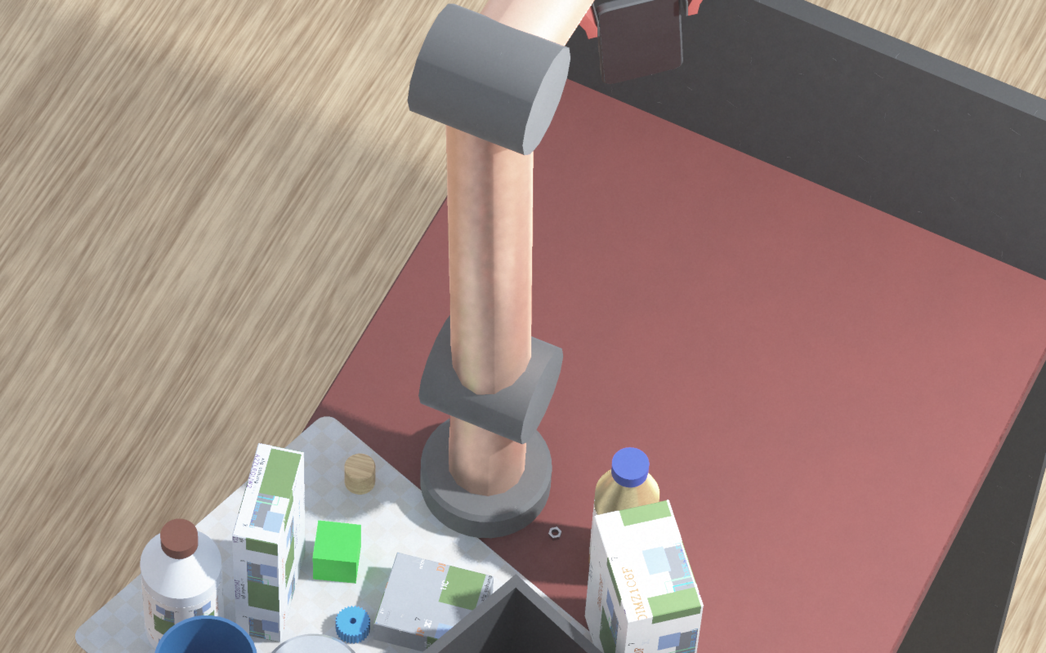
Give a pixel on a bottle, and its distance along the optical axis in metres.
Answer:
(180,578), 3.559 metres

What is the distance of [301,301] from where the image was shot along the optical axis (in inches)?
190.39

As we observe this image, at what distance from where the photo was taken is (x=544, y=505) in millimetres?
3738

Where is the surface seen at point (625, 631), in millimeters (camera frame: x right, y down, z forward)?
(81, 241, 3517)

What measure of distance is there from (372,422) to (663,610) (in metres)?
0.395

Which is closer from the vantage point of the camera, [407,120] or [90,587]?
[90,587]

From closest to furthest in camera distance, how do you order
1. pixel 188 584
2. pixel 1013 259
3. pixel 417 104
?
pixel 417 104
pixel 188 584
pixel 1013 259

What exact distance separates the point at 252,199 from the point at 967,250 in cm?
122.0

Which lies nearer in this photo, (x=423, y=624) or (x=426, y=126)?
(x=423, y=624)

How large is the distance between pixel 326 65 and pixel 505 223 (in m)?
1.703

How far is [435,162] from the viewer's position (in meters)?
4.939

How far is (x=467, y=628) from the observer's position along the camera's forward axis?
3.545 m

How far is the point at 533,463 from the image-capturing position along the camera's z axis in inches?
146.68

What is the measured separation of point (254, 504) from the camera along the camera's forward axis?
11.635ft

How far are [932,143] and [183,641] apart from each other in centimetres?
78.1

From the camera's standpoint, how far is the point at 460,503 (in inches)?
145.78

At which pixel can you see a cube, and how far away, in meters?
(337, 552), 3.673 meters

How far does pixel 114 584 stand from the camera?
4.642 m

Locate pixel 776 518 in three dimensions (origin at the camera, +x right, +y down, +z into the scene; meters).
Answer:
(0.213, 0.162, 3.747)
